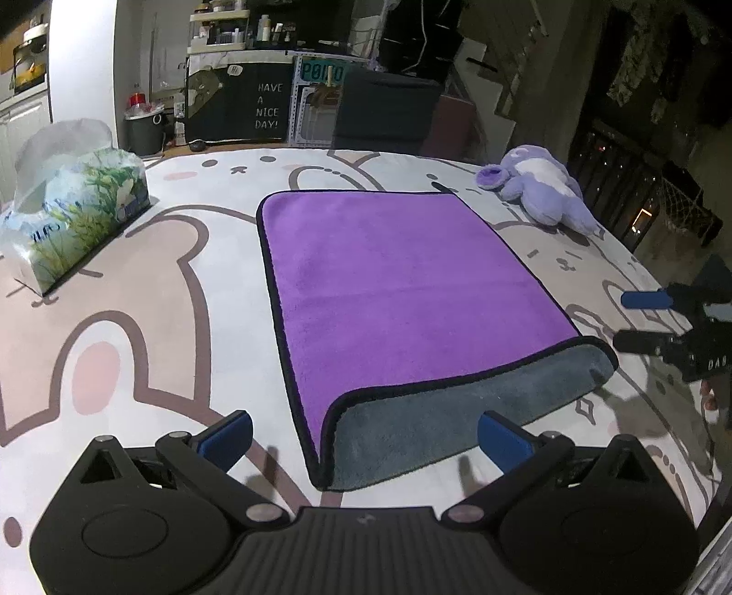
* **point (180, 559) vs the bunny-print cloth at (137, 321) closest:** point (180, 559)
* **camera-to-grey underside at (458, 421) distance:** 20.9cm
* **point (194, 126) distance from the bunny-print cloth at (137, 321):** 194.7cm
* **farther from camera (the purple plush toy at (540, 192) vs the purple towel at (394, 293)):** the purple plush toy
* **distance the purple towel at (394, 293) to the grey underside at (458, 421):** 12.7cm
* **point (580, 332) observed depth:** 31.5cm
